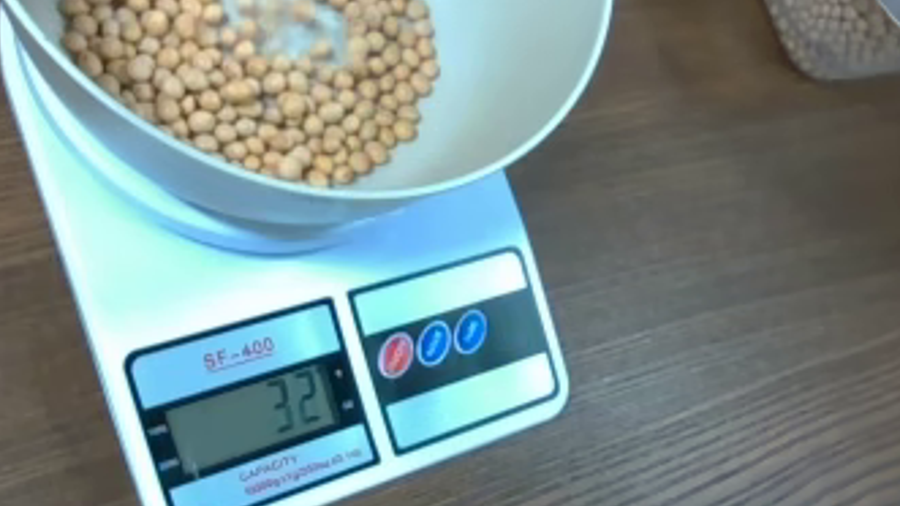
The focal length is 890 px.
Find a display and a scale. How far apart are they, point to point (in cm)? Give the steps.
Display: pixel (254, 417), depth ≈ 27.1 cm
Scale: pixel (327, 355), depth ≈ 28.0 cm
Difference across the image ≈ 2.9 cm
Depth difference = 28.0 - 27.1 = 0.9 cm
Distance = sqrt(difference across the image^2 + depth difference^2) = sqrt(2.9^2 + 0.9^2) = 3.0 cm
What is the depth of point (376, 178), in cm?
26.6
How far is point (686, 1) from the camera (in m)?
0.390
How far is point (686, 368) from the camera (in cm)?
35.3
